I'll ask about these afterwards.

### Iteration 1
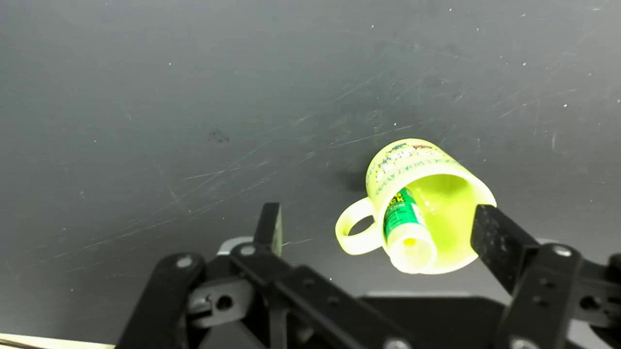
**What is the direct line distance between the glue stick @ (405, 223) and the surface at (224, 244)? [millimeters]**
211 millimeters


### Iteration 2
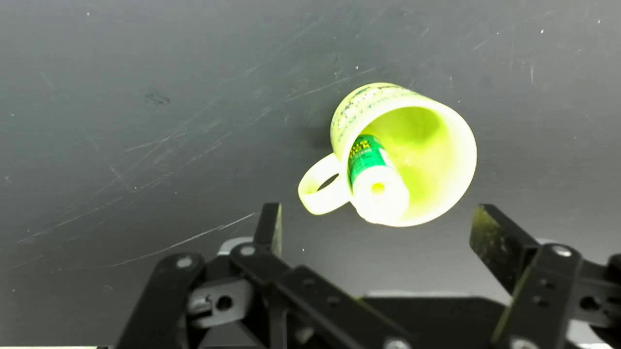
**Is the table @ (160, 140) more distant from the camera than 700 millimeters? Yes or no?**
no


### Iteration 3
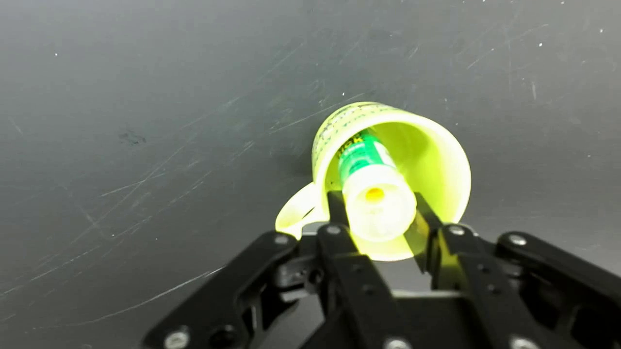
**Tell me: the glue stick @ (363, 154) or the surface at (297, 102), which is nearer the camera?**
the glue stick @ (363, 154)

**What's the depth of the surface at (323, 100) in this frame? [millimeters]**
277 millimeters

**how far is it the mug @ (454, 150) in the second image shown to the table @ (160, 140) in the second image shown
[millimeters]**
242 millimeters

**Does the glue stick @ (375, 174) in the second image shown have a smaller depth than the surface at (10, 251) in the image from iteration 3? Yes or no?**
yes


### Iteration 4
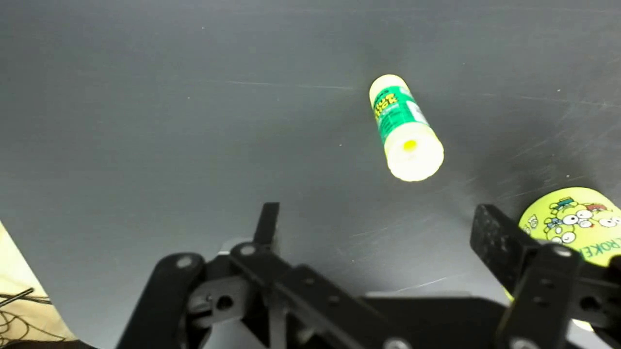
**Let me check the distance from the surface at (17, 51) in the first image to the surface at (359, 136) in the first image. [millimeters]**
321 millimeters

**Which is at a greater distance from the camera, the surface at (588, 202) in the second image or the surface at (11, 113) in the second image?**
the surface at (588, 202) in the second image

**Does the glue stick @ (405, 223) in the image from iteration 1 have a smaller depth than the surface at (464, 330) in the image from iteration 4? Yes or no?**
no

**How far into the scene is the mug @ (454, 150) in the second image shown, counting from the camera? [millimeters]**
256 millimeters

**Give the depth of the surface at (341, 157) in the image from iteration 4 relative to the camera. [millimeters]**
334 millimeters

